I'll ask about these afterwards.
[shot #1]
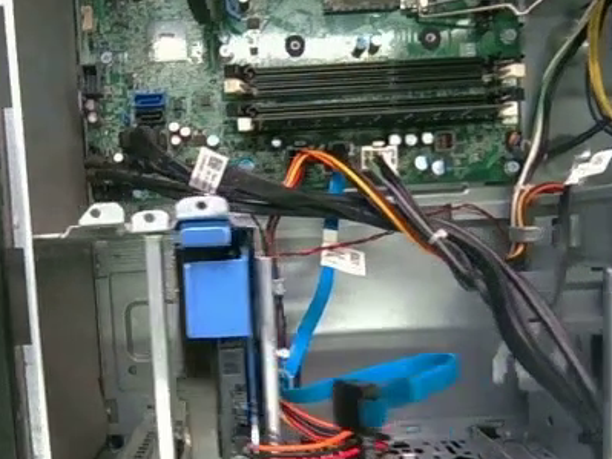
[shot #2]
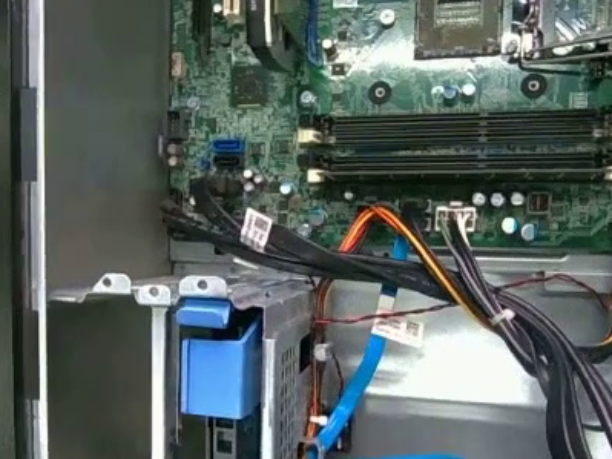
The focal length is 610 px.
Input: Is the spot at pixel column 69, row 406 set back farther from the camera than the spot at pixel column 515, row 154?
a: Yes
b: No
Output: b: No
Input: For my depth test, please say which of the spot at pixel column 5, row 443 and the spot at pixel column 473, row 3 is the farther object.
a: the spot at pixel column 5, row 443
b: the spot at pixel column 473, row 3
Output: b: the spot at pixel column 473, row 3
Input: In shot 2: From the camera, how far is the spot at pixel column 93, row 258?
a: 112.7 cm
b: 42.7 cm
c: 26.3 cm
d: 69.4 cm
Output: c: 26.3 cm
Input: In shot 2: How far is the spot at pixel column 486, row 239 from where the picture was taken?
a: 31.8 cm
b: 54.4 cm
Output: a: 31.8 cm
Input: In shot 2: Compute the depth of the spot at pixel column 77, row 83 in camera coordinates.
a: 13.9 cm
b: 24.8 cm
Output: b: 24.8 cm
